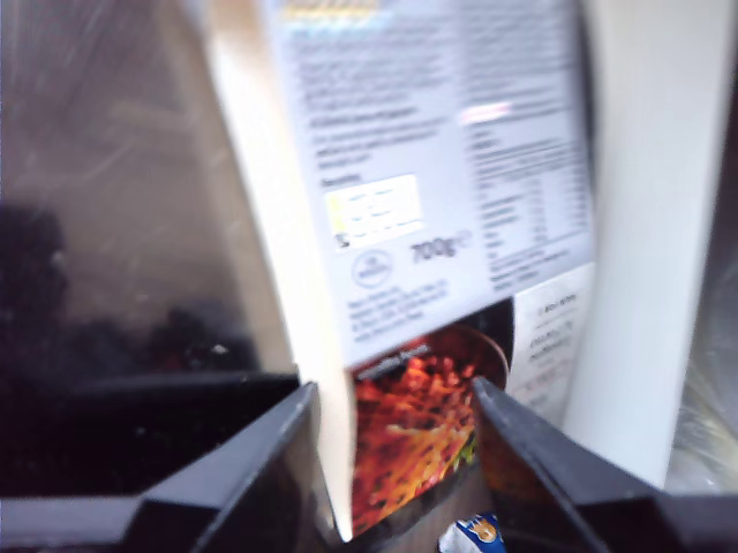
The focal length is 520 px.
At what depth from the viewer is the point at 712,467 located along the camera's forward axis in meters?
0.357

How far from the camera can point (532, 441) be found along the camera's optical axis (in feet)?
0.316

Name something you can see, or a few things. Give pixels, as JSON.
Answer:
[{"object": "sleeve", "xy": [426, 229]}]

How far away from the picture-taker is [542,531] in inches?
3.53

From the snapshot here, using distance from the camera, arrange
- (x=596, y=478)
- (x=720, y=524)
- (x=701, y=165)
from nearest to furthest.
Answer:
(x=720, y=524), (x=596, y=478), (x=701, y=165)

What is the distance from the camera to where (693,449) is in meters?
0.370

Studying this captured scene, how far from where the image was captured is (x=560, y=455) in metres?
0.091

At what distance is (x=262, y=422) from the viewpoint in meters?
0.107

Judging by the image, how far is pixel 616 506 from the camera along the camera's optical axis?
0.223 ft

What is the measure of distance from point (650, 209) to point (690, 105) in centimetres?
4.8

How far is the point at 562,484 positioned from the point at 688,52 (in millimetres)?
231

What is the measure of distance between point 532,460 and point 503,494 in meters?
0.021

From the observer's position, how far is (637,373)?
24.0 centimetres

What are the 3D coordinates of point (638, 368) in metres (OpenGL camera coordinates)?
(0.117, -0.037, -0.239)

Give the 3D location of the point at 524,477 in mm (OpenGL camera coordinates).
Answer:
(26, -35, -96)

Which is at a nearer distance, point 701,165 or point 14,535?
point 14,535

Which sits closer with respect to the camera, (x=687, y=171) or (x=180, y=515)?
(x=180, y=515)

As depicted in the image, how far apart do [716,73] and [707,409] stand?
0.816ft
